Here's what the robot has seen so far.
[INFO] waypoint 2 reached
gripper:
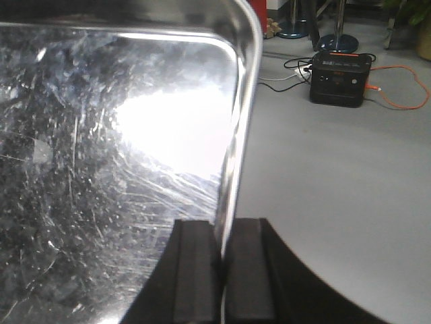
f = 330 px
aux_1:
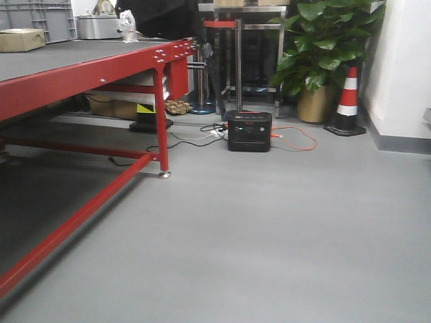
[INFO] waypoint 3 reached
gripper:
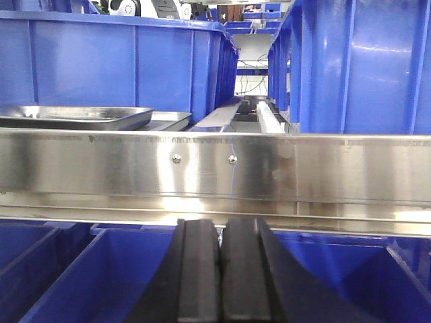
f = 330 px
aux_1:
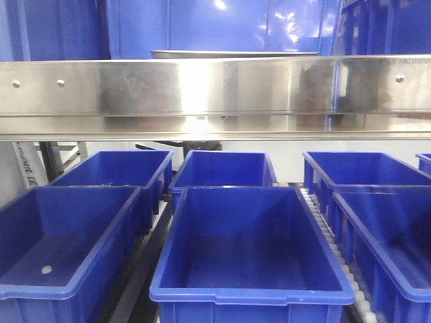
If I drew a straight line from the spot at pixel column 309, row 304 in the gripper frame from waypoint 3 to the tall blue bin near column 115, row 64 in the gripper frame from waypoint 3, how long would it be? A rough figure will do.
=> About 0.58 m
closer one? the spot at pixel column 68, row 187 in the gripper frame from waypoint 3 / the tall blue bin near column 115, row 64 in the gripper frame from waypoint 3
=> The spot at pixel column 68, row 187 in the gripper frame from waypoint 3
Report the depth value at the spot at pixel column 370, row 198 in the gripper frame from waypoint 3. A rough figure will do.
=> About 0.30 m
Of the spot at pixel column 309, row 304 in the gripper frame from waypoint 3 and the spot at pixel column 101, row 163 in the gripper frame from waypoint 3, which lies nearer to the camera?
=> The spot at pixel column 309, row 304 in the gripper frame from waypoint 3
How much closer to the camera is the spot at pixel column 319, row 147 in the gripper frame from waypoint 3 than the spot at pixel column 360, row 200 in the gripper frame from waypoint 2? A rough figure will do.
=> 1.00 m
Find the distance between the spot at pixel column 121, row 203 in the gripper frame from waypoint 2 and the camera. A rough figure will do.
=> About 0.17 m
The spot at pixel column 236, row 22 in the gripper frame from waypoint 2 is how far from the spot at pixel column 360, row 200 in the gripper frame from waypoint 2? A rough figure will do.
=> About 1.27 m
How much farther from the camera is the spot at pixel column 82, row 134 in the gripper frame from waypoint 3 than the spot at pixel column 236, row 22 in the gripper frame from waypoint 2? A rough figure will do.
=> 0.13 m
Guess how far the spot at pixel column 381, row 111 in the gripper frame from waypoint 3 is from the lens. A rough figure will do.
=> About 0.33 m
